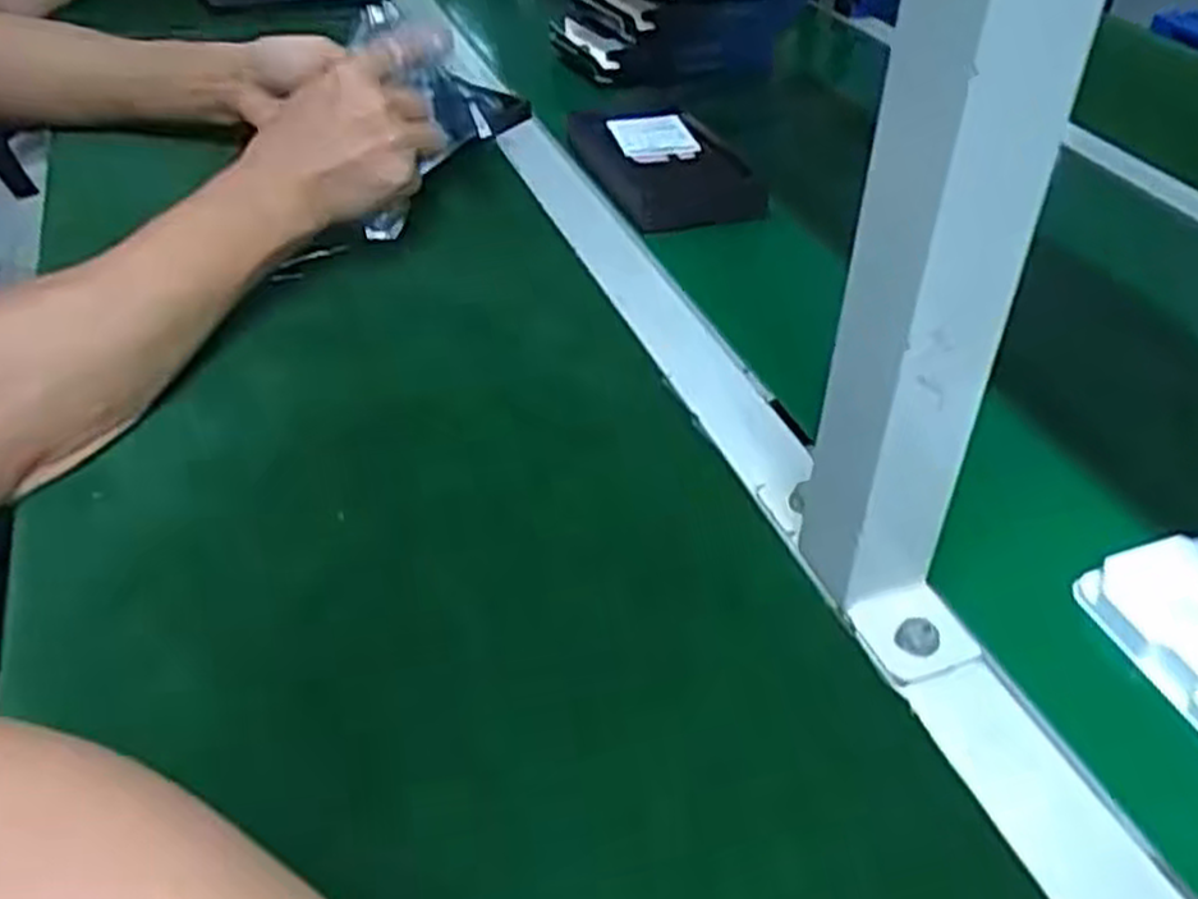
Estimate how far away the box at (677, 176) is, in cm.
72.3
